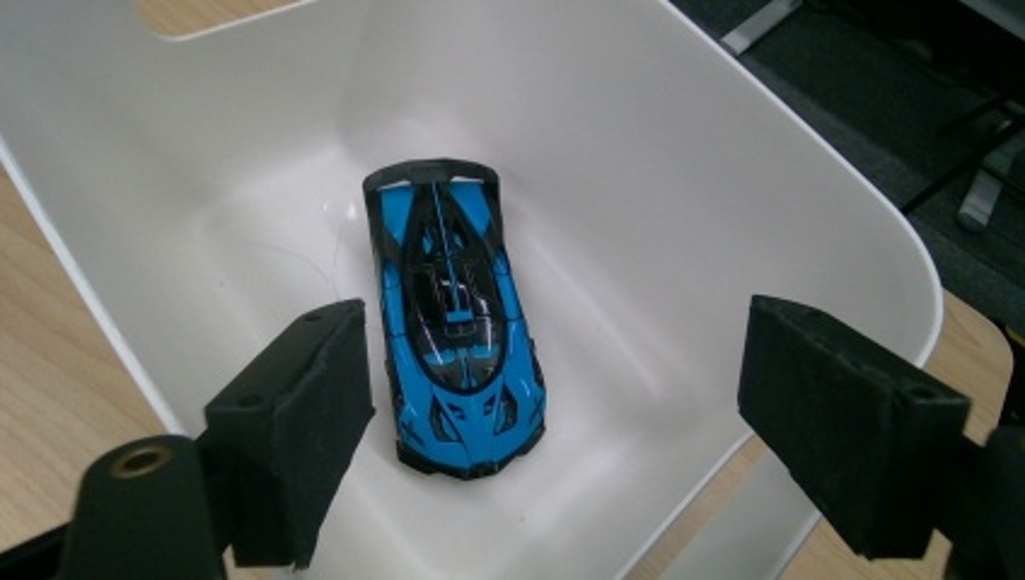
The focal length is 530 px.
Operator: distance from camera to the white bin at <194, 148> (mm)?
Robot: ~251 millimetres
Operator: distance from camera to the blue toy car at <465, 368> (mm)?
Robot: ~229 millimetres
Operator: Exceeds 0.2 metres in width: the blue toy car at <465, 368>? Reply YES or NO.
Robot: NO
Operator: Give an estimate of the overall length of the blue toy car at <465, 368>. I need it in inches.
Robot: ~6.0 inches
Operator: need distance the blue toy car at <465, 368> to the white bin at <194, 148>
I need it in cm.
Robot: ~16.9 centimetres
